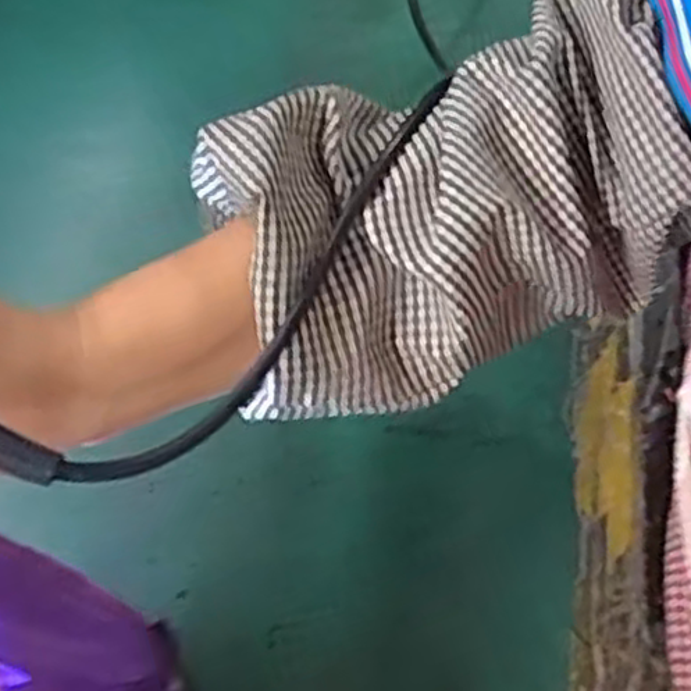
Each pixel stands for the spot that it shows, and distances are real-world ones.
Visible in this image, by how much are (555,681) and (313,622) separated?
0.326ft

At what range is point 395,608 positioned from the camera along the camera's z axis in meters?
0.42

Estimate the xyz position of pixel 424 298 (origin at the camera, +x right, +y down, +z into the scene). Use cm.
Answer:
(2.6, -1.6, 31.7)

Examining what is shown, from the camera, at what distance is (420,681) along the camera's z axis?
40.5 cm

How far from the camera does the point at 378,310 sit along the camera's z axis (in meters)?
0.31

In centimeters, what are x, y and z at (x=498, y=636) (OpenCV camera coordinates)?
(6.3, 11.6, 41.0)

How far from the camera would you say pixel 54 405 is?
0.904 ft

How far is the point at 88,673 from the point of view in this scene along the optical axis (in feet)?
1.14

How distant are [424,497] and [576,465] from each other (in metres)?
0.07

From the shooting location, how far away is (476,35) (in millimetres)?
575

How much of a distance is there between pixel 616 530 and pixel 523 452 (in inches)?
2.01

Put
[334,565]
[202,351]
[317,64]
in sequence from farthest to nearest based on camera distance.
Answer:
[317,64] → [334,565] → [202,351]

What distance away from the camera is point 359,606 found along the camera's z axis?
0.42 m

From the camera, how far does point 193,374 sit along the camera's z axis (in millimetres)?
299

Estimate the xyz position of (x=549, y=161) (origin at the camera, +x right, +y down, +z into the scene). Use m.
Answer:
(0.067, -0.060, 0.313)

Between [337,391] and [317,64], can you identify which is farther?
[317,64]

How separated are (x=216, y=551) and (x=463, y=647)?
0.11 meters

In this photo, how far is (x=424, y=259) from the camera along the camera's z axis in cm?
29.9

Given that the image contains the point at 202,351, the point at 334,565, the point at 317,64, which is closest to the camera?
the point at 202,351

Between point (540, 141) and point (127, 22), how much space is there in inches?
14.55

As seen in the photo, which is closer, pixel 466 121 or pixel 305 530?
pixel 466 121

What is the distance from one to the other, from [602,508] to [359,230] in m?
0.19

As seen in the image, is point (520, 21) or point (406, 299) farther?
point (520, 21)
